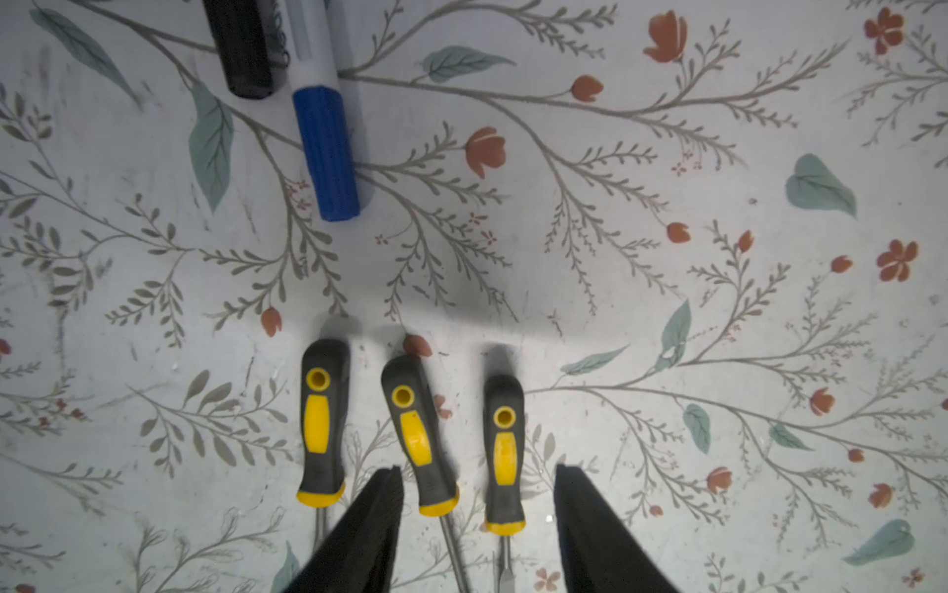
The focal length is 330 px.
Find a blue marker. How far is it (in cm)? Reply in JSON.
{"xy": [311, 70], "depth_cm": 10.1}
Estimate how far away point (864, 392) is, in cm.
14.0
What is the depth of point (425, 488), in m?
0.13
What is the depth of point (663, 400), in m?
0.14
